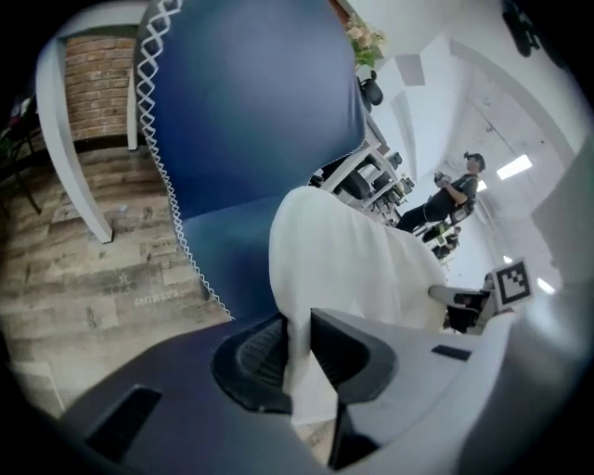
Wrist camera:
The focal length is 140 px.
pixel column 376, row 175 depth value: 143.4 centimeters
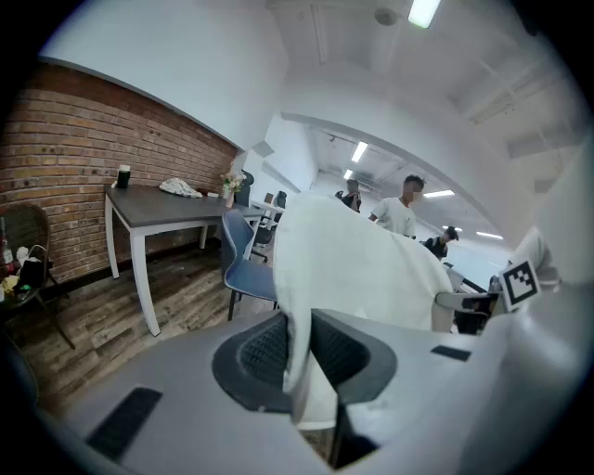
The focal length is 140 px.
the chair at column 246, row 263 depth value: 103.9 centimeters
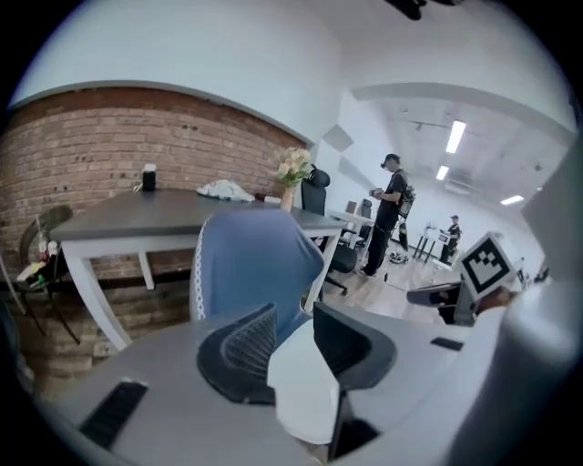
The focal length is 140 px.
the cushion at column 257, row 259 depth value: 28.3 centimeters
